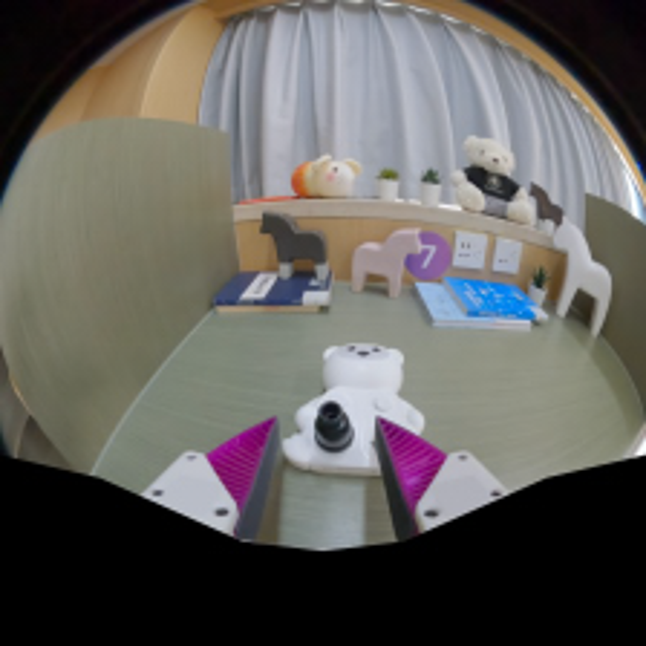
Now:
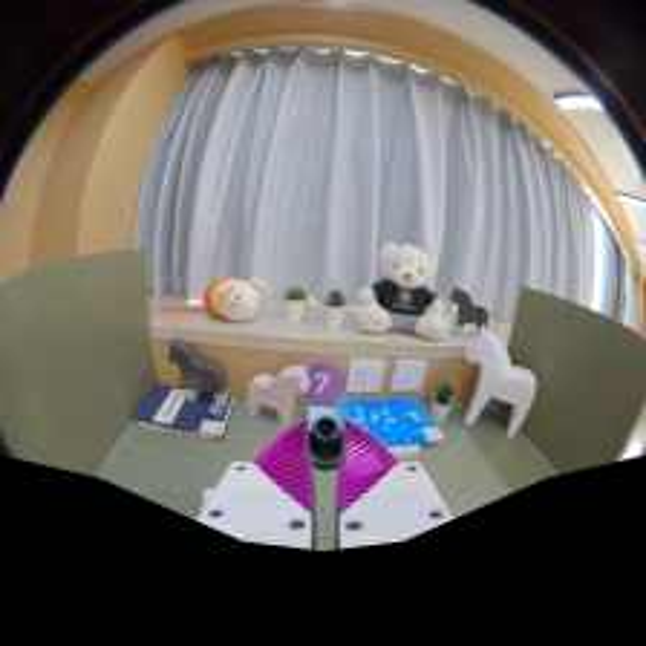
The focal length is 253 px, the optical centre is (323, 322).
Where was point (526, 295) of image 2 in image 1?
[591, 202]
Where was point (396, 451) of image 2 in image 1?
[512, 324]
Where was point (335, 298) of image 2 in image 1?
[431, 176]
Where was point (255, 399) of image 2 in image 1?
[362, 268]
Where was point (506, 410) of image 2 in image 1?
[586, 310]
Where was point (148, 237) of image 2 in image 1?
hidden
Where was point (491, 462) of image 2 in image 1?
[587, 351]
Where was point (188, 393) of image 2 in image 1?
[282, 270]
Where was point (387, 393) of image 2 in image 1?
[490, 272]
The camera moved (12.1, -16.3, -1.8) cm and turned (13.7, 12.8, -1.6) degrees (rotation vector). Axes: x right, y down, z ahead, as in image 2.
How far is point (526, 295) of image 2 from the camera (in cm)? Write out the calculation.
In image 1: (591, 202)
Lens distortion: too large to triangulate
Estimated depth ≈ 55.3 cm
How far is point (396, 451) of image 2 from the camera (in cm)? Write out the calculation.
In image 1: (512, 324)
Lens distortion: too large to triangulate
Estimated depth ≈ 47.5 cm
